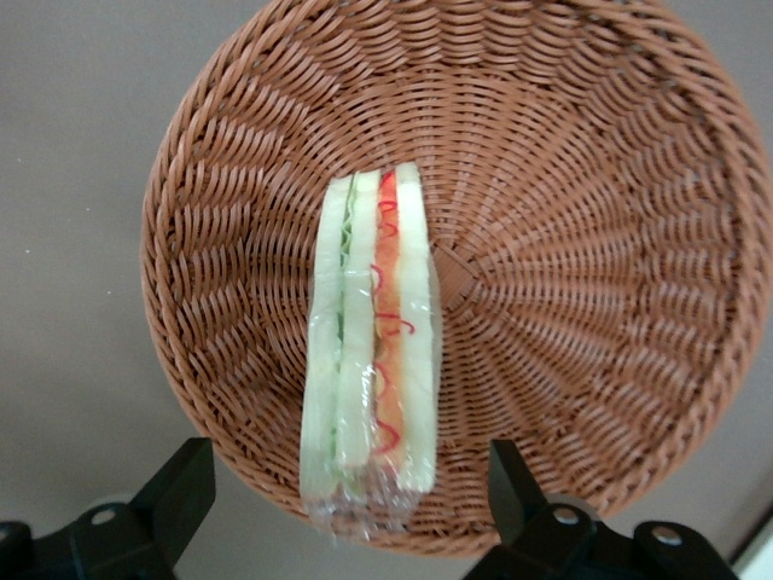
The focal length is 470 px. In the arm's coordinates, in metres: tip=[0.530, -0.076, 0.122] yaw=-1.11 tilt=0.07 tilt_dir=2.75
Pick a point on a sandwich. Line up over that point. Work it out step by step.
Sandwich: pixel (372, 351)
Spot straight below the gripper: (355, 443)
Gap right in the image ≈ 0.005 m
Gap up in the image ≈ 0.028 m
Image right, in the arm's axes = (cos(yaw), sin(yaw)) = (cos(-1.11), sin(-1.11)) = (0.445, -0.896)
Image up, in the arm's axes = (-sin(yaw), cos(yaw)) = (0.896, 0.445)
Move = gap right × image right + gap up × image up = 0.005 × (0.445, -0.896) + 0.028 × (0.896, 0.445) = (0.027, 0.008) m
New position = tip + move = (0.530, -0.076) + (0.027, 0.008) = (0.557, -0.068) m
Distance to move = √(0.027² + 0.008²) = 0.028 m
Lined up before the move (within 0.02 m)? 0.028 ≥ 0.02, so no
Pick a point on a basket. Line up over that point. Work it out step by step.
Basket: pixel (580, 181)
Spot straight below the gripper: (355, 443)
Gap right in the image ≈ 0.108 m
Gap up in the image ≈ 0.092 m
Image right, in the arm's axes = (cos(yaw), sin(yaw)) = (cos(-1.11), sin(-1.11)) = (0.445, -0.896)
Image up, in the arm's axes = (-sin(yaw), cos(yaw)) = (0.896, 0.445)
Move = gap right × image right + gap up × image up = 0.108 × (0.445, -0.896) + 0.092 × (0.896, 0.445) = (0.130, -0.056) m
New position = tip + move = (0.530, -0.076) + (0.130, -0.056) = (0.660, -0.132) m
Distance to move = √(0.130² + (-0.056)²) = 0.142 m
Lined up before the move (within 0.02 m)? 0.142 ≥ 0.02, so no
